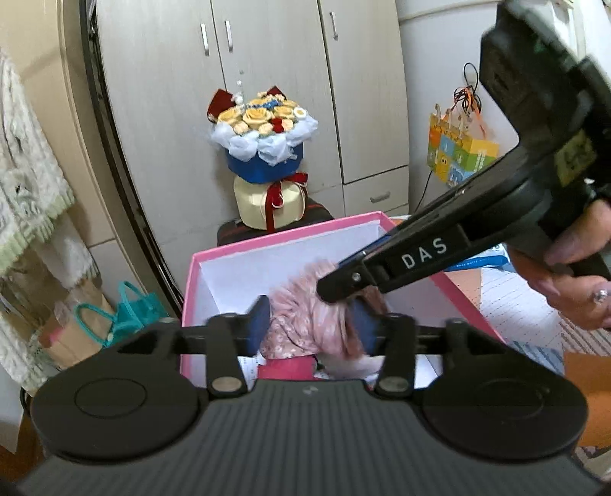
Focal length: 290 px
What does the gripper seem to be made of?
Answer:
Mostly black plastic
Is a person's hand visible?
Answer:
Yes, part of a hand is visible at the right edge.
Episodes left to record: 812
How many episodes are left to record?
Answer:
812 episodes
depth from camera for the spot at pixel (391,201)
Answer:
In this image, the depth of the spot at pixel (391,201) is roughly 1216 mm.
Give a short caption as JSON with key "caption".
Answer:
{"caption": "A gripper over an open pink-edged box in a room with pale cabinets and a flower bouquet"}
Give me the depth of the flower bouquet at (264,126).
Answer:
From where the picture was taken, the flower bouquet at (264,126) is about 598 mm away.
